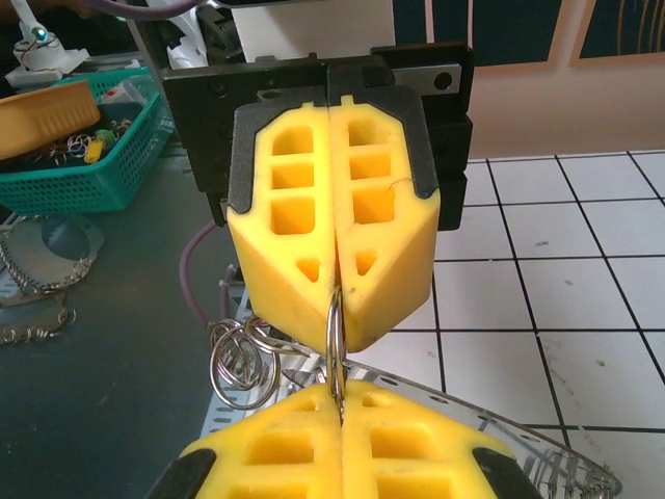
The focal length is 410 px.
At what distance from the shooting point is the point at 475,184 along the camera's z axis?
595 millimetres

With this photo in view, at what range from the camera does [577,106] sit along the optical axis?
62.8 centimetres

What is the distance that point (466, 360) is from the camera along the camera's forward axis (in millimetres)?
415

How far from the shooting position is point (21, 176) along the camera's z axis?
1.886ft

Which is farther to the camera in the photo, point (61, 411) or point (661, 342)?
point (61, 411)

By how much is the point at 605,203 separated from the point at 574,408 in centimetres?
30.1

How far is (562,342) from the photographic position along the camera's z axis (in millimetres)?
413

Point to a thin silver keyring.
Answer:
(335,331)

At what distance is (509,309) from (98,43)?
1.291 m

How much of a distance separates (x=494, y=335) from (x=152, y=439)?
1.185 feet

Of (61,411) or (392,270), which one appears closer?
(392,270)

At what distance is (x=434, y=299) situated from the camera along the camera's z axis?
469 millimetres

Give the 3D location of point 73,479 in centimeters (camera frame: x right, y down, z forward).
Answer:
(-24.4, 21.3, 38.3)

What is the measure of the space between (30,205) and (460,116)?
71.1 cm

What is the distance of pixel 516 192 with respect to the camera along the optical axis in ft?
1.880

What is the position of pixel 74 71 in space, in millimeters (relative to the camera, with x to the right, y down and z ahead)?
(-707, -500, 1113)

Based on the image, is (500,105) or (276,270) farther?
(500,105)

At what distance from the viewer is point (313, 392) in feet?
0.274
